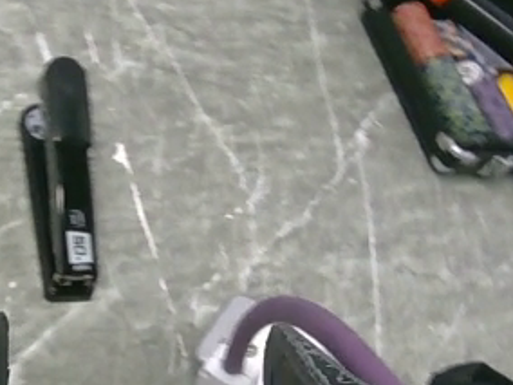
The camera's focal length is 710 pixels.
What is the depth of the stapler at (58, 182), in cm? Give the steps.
Actual size ≈ 15.1 cm
Edges: (52, 62), (64, 301)
Size in the image = √((64 − 52)² + (301 − 62)²) = 239 px
Distance from the camera = focal length × actual size / size in the image = 710 × 15.1 / 239 = 44.9 cm
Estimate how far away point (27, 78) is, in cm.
52.6
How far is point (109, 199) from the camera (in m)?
0.497
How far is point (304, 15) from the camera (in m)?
0.685
